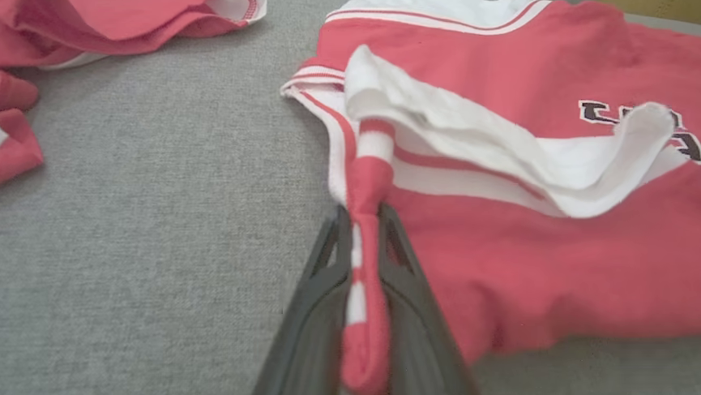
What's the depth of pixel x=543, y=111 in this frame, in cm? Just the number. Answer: 19.6
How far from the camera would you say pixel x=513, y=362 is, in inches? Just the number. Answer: 5.1
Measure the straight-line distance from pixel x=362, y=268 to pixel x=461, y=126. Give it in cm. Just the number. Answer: 6.3
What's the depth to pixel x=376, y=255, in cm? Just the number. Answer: 8.7
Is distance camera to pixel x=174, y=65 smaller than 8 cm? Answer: no
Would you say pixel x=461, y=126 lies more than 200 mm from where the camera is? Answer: no
